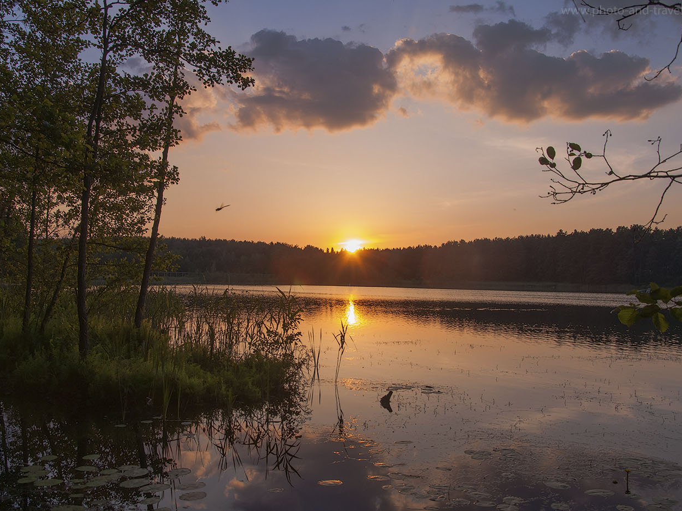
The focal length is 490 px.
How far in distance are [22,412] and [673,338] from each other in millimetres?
30558

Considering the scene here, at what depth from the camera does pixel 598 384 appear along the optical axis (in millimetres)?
15157

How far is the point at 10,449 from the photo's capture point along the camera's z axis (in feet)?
26.2

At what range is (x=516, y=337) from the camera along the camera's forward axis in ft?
85.0

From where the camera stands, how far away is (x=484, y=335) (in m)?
26.4

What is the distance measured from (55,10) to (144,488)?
9716 millimetres

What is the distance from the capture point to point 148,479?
7110 mm

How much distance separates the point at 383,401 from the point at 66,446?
23.0 ft

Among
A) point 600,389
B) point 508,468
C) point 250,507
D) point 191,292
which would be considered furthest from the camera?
point 191,292

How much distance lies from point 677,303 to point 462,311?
135 ft

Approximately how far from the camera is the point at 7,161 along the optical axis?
313 inches

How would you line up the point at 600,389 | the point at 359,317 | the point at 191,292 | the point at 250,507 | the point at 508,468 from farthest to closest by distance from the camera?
the point at 359,317 > the point at 191,292 > the point at 600,389 > the point at 508,468 > the point at 250,507

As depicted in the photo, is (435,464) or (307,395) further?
(307,395)

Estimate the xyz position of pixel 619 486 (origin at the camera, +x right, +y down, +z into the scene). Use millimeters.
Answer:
(4142, 3449, 7431)

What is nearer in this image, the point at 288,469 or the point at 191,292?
the point at 288,469

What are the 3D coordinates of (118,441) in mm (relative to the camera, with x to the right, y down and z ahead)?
(-3961, 3315, 8670)

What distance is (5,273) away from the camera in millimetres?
19404

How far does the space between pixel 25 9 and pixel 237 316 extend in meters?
9.77

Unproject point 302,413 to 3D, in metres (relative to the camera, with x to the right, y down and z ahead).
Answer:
(-0.91, 3.71, 11.52)

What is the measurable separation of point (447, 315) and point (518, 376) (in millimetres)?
22444

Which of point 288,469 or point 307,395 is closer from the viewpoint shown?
point 288,469

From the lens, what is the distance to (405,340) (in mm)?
23904

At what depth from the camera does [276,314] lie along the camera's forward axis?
15434mm
